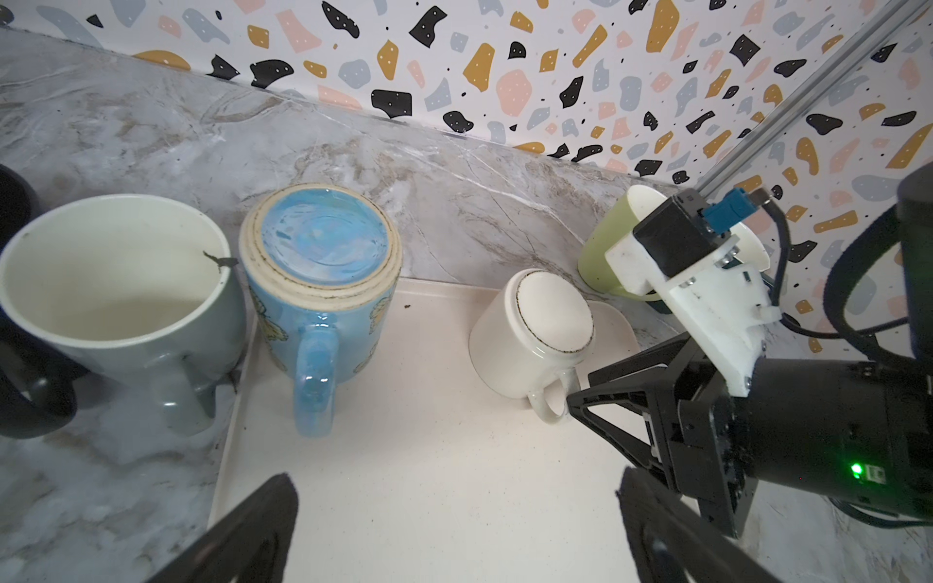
On a mirror-reversed display of this view, which side of the green mug at <643, 199> would the handle at <316, 369> show up on, left or right? Right.
Which side of the handle at <316, 369> would I tap, right or left as seen in the image, to move it closer to the green mug at <643, 199>? Left.
Turn the image a quarter turn counterclockwise. Which of the handle at <316, 369> or the green mug at <643, 199> would then be further left? The green mug.
Using a camera frame where z increases straight out from the lens, is the z value of the white mug at <532, 331> larger than that of the green mug at <643, 199>? No.
